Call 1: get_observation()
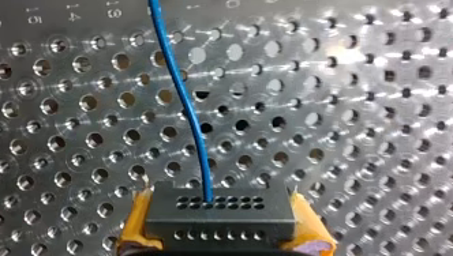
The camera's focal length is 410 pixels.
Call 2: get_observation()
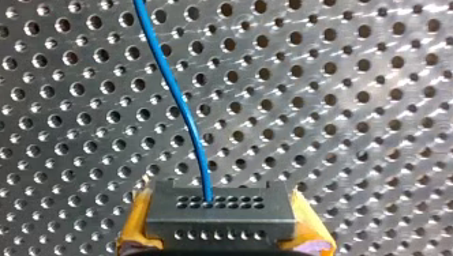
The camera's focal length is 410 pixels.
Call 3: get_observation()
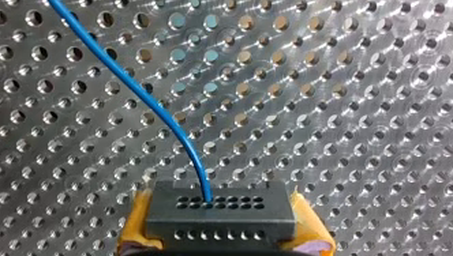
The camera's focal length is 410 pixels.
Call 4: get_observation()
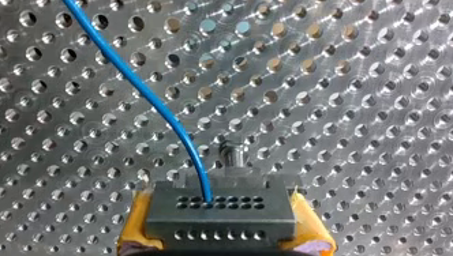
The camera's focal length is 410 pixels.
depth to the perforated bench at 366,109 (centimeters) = 26.1
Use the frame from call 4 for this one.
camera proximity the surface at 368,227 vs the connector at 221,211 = connector at 221,211
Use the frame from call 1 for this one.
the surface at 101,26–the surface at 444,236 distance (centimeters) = 22.7
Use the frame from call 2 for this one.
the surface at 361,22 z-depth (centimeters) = 24.9
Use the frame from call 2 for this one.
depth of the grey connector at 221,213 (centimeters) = 11.9
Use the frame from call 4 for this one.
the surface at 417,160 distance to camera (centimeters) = 28.0
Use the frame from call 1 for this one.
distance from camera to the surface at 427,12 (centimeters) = 22.2
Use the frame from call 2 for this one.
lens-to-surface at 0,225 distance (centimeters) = 29.8
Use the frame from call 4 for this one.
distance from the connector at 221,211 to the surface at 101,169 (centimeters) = 17.8
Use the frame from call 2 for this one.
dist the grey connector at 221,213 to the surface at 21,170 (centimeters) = 21.8
